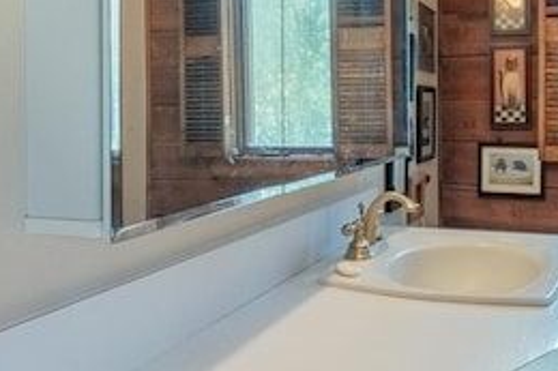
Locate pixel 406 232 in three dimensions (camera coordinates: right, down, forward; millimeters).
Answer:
(342, 120, 1621)

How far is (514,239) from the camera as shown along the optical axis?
1.51 meters

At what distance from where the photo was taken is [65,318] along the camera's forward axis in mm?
793

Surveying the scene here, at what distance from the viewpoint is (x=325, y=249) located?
1.47 metres

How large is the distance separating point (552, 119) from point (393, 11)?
916 millimetres

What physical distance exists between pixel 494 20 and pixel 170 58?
1841 mm

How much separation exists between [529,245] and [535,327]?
54 cm

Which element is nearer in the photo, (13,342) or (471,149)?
(13,342)

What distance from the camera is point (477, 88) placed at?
241cm

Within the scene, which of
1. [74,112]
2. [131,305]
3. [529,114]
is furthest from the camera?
[529,114]

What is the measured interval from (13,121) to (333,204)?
892mm

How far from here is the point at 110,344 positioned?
86cm

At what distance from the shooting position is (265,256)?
121 cm

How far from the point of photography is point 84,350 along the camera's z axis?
0.82 m

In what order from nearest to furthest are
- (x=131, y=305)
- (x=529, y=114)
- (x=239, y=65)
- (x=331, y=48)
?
(x=131, y=305), (x=239, y=65), (x=331, y=48), (x=529, y=114)

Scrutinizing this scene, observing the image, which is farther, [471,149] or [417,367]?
[471,149]

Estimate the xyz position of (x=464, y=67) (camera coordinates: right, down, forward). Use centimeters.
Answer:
(77, -48, 242)

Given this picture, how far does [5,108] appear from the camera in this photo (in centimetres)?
72

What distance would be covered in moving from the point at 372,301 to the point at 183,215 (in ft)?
1.39

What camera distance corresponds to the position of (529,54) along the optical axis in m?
2.30

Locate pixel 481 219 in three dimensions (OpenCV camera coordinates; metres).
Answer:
(0.84, 0.14, 2.48)

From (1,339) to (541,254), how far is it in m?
1.10
